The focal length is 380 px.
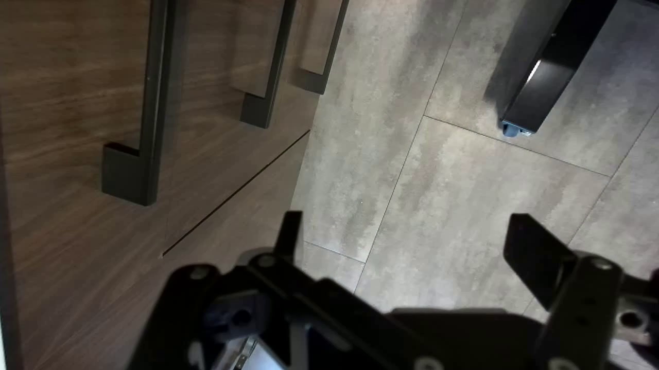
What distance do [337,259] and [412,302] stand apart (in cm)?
26.2

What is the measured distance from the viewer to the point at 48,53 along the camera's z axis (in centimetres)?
18.1

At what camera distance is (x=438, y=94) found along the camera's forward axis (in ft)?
2.99

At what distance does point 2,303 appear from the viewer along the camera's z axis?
204 millimetres

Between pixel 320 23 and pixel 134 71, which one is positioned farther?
pixel 320 23

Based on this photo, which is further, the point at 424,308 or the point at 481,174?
the point at 424,308

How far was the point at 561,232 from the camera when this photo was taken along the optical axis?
96.9 cm

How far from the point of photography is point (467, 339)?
3.40 inches

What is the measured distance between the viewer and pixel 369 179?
1.03 meters

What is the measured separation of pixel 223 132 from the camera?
1.385ft

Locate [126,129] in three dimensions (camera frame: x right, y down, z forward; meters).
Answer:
(-0.139, -0.039, 0.255)

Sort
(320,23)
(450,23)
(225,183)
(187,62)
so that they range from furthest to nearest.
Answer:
1. (450,23)
2. (320,23)
3. (225,183)
4. (187,62)

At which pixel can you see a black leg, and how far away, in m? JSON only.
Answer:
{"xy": [561, 66], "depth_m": 0.711}

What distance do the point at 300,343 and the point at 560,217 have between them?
1.04 m

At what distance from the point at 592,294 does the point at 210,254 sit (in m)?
0.49

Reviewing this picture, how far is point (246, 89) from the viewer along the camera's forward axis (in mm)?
442

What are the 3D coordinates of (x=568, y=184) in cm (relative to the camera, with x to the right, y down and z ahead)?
(57.4, -0.4, 92.1)

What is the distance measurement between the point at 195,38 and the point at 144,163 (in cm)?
12.5
